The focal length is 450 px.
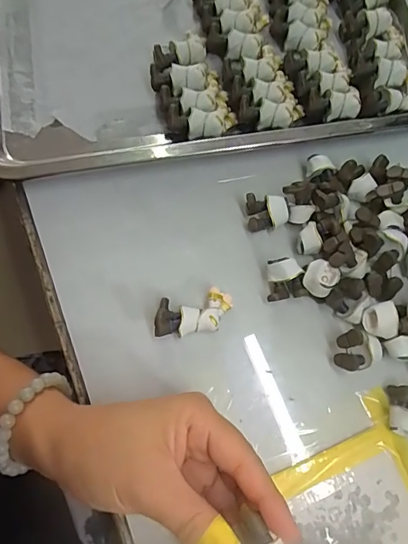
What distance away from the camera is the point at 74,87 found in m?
0.35

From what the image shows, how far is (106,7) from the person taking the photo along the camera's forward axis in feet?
1.31

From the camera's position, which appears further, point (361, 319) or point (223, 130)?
point (223, 130)

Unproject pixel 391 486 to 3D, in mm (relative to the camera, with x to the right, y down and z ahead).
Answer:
(112, 127, 258)

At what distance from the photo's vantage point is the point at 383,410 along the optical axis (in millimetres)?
274

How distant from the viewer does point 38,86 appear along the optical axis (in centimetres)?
35.4

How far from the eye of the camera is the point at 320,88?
32.2 cm

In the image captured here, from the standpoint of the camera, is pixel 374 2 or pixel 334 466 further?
pixel 374 2

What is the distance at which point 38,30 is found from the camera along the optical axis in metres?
0.38

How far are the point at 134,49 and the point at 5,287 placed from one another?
1.15 m

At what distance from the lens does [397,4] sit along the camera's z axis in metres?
0.36

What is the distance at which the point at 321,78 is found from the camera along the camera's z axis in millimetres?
322

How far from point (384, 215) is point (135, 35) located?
24.7 cm

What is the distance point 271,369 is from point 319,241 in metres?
0.09

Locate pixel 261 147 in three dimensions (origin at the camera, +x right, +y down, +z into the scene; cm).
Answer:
(4.1, -8.7, 31.3)

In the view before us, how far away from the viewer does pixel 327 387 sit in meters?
0.28

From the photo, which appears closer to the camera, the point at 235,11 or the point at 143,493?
the point at 143,493

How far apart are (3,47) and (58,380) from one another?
0.27m

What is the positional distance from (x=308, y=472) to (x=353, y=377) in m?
0.06

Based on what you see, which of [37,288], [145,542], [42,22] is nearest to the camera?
[145,542]

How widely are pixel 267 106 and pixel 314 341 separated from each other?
168 mm

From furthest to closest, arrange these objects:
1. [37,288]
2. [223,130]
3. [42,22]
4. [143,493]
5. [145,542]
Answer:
[37,288]
[42,22]
[223,130]
[145,542]
[143,493]

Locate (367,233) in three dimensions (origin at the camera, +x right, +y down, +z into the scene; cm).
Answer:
(10.3, -2.4, 27.6)
